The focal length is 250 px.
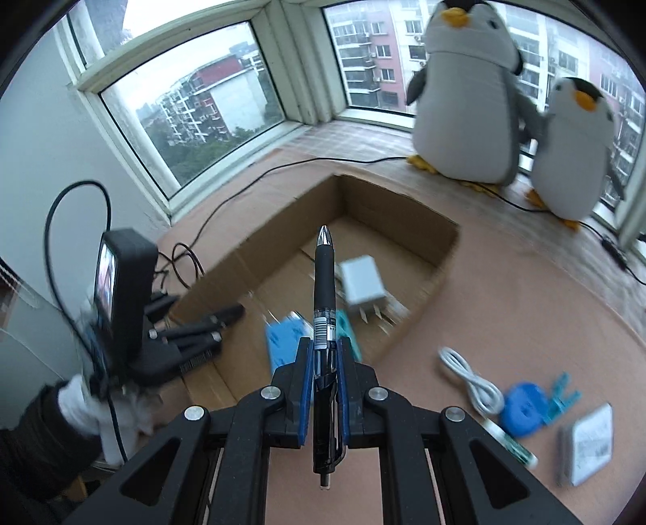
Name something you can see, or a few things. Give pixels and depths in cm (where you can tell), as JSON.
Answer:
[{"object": "white cable", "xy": [472, 384]}, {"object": "flat white box", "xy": [590, 448]}, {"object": "open cardboard box", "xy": [404, 210], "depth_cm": 23.5}, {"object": "small tube", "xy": [513, 444]}, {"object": "black pen", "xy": [325, 275], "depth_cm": 12.8}, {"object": "teal clip", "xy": [561, 398]}]

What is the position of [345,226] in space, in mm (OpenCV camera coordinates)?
(26, -67, 304)

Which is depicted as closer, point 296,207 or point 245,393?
point 245,393

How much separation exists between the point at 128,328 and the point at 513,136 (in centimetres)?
44.6

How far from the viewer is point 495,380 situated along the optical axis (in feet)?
0.564

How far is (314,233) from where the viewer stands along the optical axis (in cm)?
30.4

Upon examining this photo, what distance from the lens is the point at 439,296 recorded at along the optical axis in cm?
23.1

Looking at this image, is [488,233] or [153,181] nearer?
[488,233]

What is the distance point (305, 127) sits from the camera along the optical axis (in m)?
0.537

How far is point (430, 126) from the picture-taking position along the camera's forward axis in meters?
0.281

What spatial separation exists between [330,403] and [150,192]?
0.499 meters

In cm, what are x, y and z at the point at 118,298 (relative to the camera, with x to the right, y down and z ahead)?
(-13.0, 1.1, 11.7)

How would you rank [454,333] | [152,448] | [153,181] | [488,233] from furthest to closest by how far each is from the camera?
[153,181]
[488,233]
[454,333]
[152,448]

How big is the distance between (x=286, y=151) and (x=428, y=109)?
0.312m

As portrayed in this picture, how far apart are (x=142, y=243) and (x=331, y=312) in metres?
0.130

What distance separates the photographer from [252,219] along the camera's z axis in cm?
36.9

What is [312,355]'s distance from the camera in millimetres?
103

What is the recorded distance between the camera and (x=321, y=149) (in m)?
0.455
